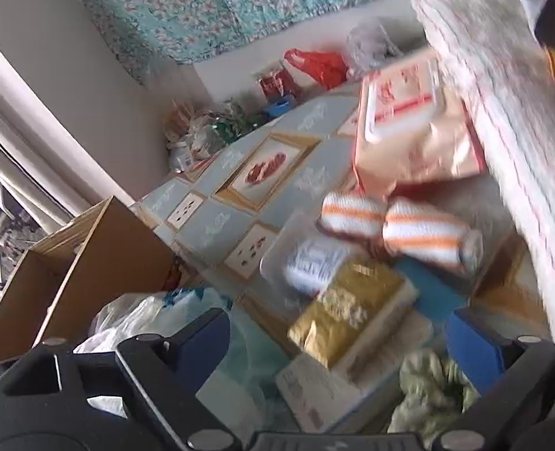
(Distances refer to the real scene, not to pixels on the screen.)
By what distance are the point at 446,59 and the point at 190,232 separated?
1.297 ft

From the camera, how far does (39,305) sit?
630 mm

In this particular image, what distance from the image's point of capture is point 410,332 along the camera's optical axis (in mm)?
257

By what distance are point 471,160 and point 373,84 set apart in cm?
16.8

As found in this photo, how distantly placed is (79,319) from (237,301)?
0.173 m

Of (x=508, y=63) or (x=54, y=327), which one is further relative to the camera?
(x=54, y=327)

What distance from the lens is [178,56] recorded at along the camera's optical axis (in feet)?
6.334

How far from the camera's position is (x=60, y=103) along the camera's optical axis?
1.612 meters

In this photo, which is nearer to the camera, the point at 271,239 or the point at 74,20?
the point at 271,239

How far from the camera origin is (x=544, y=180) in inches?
8.82

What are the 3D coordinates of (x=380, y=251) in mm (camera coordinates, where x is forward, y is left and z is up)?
(310, -75, -19)

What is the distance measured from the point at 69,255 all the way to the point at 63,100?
130.9cm

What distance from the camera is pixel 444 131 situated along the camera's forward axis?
331 millimetres

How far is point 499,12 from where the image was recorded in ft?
1.180

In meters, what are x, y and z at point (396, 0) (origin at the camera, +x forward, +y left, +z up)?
(1.637, -0.495, 0.992)

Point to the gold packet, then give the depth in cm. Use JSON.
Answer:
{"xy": [354, 307], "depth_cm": 26.5}

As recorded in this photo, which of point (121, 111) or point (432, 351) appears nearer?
point (432, 351)

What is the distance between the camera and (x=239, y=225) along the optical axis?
520 millimetres
